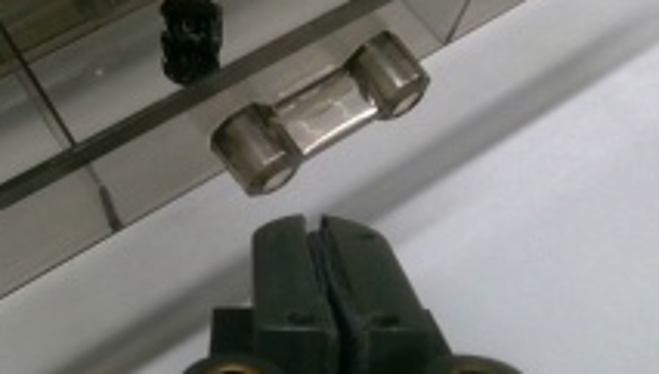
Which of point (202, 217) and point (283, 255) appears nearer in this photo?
point (283, 255)

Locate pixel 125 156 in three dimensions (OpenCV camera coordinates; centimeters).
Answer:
(-2.8, -0.4, 8.9)

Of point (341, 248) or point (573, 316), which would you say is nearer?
point (341, 248)

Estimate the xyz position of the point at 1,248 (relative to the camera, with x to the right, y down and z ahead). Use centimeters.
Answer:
(-4.5, 0.8, 8.7)

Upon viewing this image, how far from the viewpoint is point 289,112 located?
0.104 meters

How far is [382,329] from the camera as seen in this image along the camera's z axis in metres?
0.076

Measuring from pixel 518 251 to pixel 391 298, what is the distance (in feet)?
0.252

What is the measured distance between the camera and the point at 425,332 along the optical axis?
0.253 feet

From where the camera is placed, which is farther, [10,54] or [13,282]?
[10,54]

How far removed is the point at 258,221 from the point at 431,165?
42 mm

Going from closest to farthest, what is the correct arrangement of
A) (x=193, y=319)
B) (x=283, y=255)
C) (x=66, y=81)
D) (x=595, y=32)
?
(x=283, y=255), (x=193, y=319), (x=66, y=81), (x=595, y=32)

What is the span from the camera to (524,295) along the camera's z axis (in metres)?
0.147

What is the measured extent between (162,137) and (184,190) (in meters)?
0.021

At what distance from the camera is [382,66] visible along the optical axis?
10.7 centimetres

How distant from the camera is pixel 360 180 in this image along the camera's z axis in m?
0.156

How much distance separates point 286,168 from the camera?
0.100 m

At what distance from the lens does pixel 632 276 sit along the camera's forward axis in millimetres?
152

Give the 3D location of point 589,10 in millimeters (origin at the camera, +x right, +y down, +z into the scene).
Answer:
(67, -46, 188)

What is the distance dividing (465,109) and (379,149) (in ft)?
0.081

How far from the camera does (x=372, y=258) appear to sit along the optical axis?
0.092 meters

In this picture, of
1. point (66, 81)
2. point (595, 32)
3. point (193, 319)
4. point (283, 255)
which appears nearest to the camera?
point (283, 255)

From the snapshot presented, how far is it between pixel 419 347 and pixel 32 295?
9.2 cm

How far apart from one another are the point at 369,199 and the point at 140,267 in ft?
0.174
